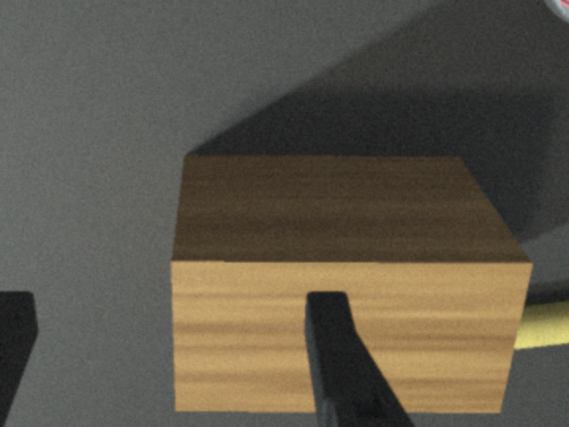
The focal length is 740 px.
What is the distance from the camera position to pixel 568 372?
0.283 meters

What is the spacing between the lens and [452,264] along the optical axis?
182 millimetres

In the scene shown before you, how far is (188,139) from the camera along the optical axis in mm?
227

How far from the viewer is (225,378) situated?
0.194m

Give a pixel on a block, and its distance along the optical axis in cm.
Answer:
(359, 241), 18.9 cm

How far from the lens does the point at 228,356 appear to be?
19.1 centimetres
